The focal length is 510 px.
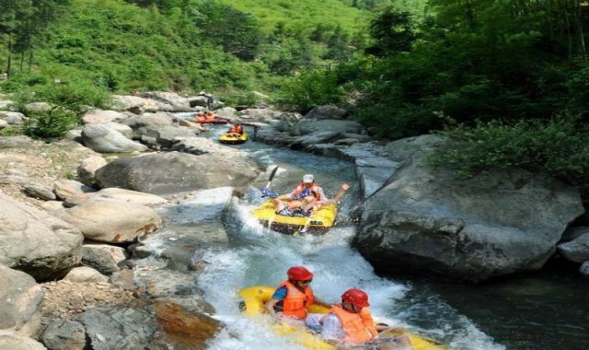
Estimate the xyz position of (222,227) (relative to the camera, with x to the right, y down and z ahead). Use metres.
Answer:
(-1.09, 0.79, 7.68)

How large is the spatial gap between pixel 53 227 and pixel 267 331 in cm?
253

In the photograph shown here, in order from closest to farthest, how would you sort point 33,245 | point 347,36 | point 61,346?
point 61,346, point 33,245, point 347,36

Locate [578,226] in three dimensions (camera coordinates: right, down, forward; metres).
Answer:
(4.04, 0.73, 7.23)

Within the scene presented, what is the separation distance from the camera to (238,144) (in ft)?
53.3

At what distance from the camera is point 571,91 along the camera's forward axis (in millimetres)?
8391

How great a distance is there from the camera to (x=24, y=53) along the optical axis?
29.6 meters

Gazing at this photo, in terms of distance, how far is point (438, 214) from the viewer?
6.76m

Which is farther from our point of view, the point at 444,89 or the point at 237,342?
the point at 444,89

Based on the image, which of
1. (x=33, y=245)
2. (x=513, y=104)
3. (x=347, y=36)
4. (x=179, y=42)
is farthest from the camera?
(x=347, y=36)

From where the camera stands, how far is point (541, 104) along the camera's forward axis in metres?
9.88

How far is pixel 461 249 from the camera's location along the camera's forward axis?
6.28 metres

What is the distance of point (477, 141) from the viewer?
7.89m

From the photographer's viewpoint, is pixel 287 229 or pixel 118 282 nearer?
pixel 118 282

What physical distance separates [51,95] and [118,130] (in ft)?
10.00

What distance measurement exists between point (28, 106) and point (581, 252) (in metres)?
15.2

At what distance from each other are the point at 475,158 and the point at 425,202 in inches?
47.6

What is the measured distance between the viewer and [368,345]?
14.9 feet

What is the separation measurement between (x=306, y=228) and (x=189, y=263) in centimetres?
210

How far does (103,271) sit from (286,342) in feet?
7.92

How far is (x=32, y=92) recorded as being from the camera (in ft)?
59.1

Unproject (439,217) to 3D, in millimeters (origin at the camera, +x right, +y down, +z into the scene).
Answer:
(1885, 556, 6605)
